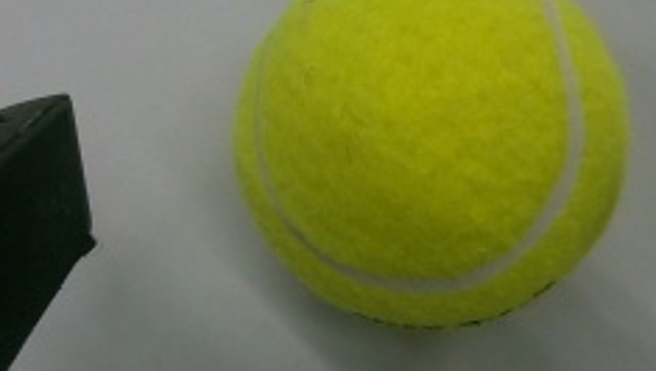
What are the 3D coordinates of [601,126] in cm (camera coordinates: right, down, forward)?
(3.9, -0.8, 8.5)

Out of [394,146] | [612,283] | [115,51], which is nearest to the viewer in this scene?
[394,146]

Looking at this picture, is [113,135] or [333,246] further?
[113,135]

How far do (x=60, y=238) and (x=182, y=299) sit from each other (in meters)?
0.054

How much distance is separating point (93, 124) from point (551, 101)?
0.114 m

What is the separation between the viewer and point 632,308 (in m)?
0.133

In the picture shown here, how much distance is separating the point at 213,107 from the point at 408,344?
7.2cm

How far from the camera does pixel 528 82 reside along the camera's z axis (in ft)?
0.261

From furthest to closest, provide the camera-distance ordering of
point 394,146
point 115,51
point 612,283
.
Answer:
point 115,51 > point 612,283 > point 394,146

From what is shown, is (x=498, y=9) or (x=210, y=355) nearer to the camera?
(x=498, y=9)

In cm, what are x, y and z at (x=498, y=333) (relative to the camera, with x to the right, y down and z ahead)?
(3.7, 3.1, 13.3)

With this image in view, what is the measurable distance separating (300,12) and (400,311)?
0.049 meters

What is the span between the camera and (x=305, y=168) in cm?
8.6

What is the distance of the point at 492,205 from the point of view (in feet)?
0.263

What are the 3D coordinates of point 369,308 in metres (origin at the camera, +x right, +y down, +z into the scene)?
(0.007, 0.019, 0.097)

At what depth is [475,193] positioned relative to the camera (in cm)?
8.0

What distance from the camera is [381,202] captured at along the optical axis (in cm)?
8.2

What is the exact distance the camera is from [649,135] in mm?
143

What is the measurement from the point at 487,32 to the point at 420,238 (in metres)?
0.029

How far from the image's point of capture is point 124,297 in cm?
14.0

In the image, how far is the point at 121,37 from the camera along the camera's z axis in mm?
157
